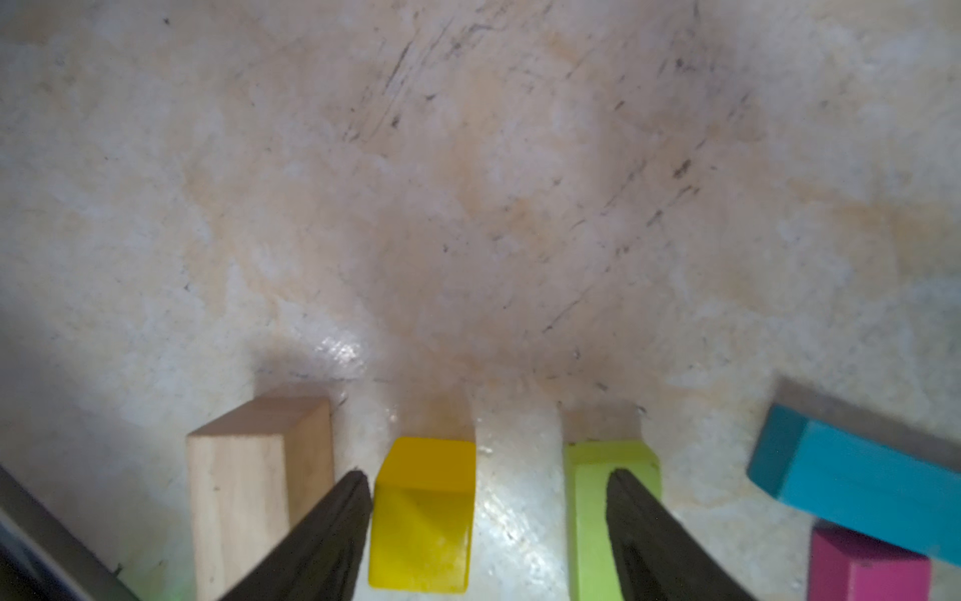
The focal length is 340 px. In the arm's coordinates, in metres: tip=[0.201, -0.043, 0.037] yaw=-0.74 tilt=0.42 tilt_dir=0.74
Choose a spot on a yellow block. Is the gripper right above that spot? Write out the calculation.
Yellow block: pixel (422, 524)
Spot straight below the gripper: (482, 437)
Gap right in the picture ≈ -0.018 m
Gap up in the picture ≈ -0.010 m
Picture right, in the arm's axes = (cos(yaw), sin(yaw)) = (cos(-0.74), sin(-0.74)) = (0.738, -0.674)
Picture up, in the arm's axes = (-sin(yaw), cos(yaw)) = (0.674, 0.738)
Move = gap right * picture right + gap up * picture up = -0.018 * (0.738, -0.674) + (-0.010) * (0.674, 0.738) = (-0.020, 0.005) m
Goal = tip + move = (0.201, -0.043) + (-0.020, 0.005) = (0.181, -0.038) m
Length of the move = sqrt((-0.020)^2 + 0.005^2) = 0.021 m
Lined up (within 0.02 m)? 0.021 >= 0.02, so no
